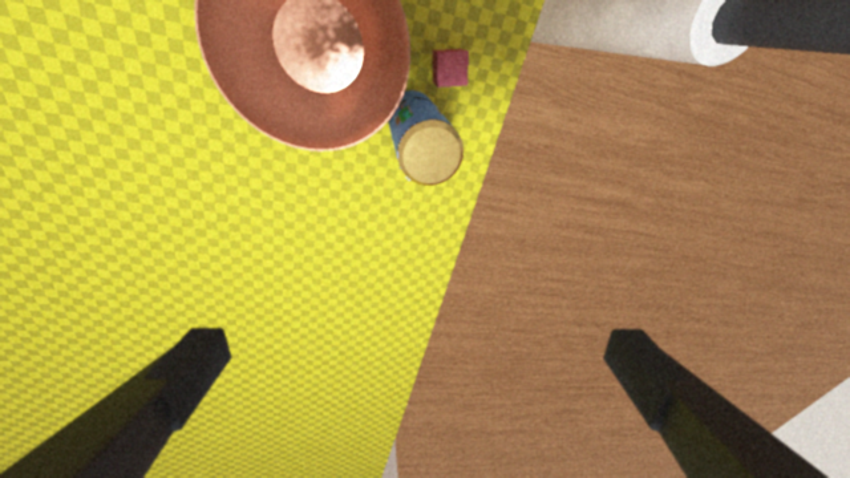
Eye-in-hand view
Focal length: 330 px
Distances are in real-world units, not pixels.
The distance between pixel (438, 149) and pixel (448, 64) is 12 cm.
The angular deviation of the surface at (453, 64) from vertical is 90 deg.
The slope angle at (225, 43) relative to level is 67 deg.
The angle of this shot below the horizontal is 56 deg.
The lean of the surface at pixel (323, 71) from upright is 90 deg.
